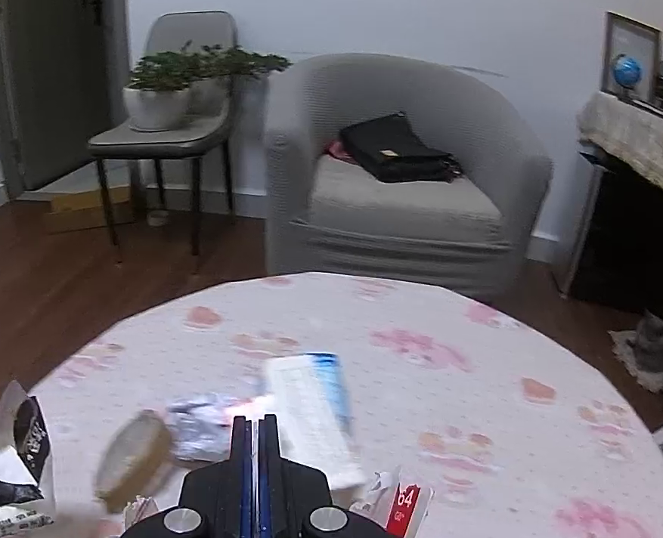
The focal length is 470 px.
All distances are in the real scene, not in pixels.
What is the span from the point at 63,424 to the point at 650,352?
1.453 metres

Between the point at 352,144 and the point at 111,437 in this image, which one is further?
the point at 352,144

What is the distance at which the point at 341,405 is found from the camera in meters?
0.288

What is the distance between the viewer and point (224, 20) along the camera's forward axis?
1.441 meters

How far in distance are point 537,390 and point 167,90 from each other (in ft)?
4.285

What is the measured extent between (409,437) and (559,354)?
0.602 ft

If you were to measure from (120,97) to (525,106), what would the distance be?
249.3 centimetres

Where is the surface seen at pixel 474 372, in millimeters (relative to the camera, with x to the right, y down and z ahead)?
(115, 79, 351)

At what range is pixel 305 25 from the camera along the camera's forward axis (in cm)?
146.3

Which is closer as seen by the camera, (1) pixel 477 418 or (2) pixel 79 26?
(1) pixel 477 418

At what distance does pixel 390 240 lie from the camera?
1111mm

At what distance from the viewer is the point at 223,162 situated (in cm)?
162.8

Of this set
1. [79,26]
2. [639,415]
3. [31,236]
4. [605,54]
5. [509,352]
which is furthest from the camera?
[79,26]

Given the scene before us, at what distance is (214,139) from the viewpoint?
1.362m

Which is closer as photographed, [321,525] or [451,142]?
[321,525]

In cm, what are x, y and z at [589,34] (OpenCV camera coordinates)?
(93.7, -82.6, 130.0)

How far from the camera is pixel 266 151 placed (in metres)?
1.018

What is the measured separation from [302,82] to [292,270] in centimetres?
52.1

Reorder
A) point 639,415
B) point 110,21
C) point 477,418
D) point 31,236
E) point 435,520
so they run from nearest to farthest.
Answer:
1. point 435,520
2. point 477,418
3. point 639,415
4. point 31,236
5. point 110,21

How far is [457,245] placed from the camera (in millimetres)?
1112

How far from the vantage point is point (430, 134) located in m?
1.384

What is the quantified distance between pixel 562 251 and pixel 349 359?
57.67 inches

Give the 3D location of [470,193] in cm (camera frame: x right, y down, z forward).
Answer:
(37.6, -20.3, 119.9)
